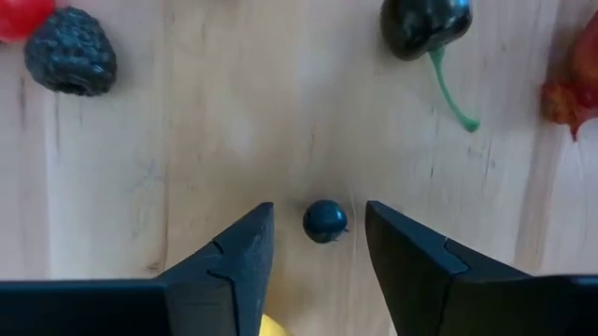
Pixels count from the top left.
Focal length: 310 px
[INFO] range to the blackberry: 9 centimeters
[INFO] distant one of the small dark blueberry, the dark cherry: the small dark blueberry
